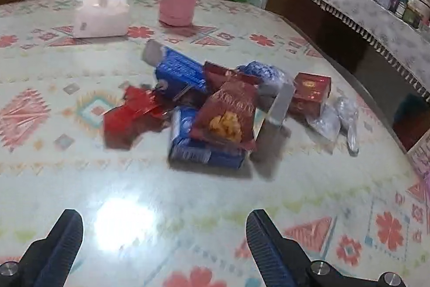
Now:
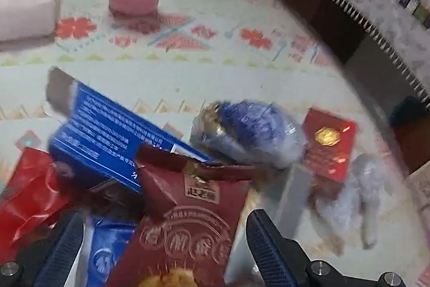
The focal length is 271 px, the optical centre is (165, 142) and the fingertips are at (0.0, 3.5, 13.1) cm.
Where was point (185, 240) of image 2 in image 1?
[231, 98]
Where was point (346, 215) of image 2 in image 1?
[329, 127]
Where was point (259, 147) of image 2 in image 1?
[264, 82]
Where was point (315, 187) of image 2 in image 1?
[303, 109]
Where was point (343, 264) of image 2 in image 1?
[334, 159]
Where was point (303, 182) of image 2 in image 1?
[289, 90]
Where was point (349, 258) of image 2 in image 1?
[338, 157]
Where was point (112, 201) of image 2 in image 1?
[185, 104]
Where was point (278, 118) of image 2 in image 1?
[274, 69]
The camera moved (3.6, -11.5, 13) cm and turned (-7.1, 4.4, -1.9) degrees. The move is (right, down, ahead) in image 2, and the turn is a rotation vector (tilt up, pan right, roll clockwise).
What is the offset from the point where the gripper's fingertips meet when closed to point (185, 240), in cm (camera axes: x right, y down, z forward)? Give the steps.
Same point in image 1: (231, 98)
Lens distortion: small
Corrected for the turn = (231, 98) rotated by (7.1, -4.4, 1.9) degrees = (213, 66)
Disparity in y = 66 - 240 = -174 px
Pixels from centre = 66 - 142 = -76 px
Depth = (focal length * move down - pixels from centre * move ahead) / disparity = (271 * (-11.5) - (-76) * 13) / (-174) = (-3116.5 - (-988)) / (-174) = -2128.5 / (-174) = 12.2 cm
Right of the camera ~ 0.9 cm
Down from the camera ~ 4.7 cm
From the fingertips = (right, down, depth) - fingertips = (0.9, 4.7, 12.2) - (0.0, 3.5, 13.1) = (0.9, 1.2, -0.9) cm
Would the fingertips close on that exact spot? yes
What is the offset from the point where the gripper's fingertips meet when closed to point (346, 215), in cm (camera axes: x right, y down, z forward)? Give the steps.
Same point in image 1: (329, 127)
Lens distortion: too large to triangulate
Depth ~ 18.8 cm
Right of the camera ~ 15.5 cm
Down from the camera ~ 6.3 cm
From the fingertips = (right, down, depth) - fingertips = (15.5, 6.3, 18.8) - (0.0, 3.5, 13.1) = (15.5, 2.8, 5.7) cm
Would the fingertips close on that exact spot? no
